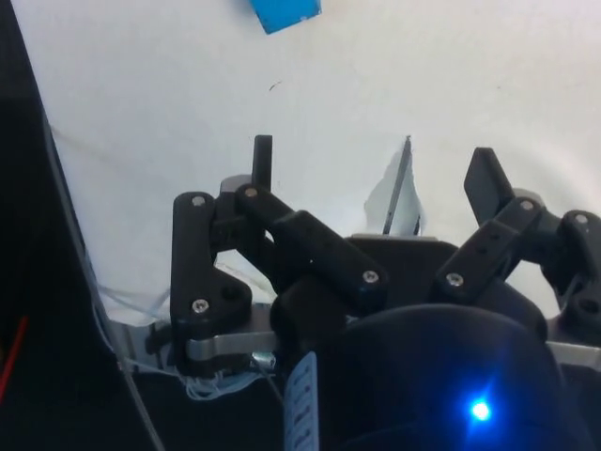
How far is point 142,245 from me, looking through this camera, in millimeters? 743 millimeters
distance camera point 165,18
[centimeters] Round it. 52 centimeters
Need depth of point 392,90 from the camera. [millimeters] 576 millimeters
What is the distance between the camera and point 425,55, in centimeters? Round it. 55 centimeters
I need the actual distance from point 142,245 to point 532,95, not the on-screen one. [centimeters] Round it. 49 centimeters
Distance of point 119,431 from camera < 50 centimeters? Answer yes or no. no
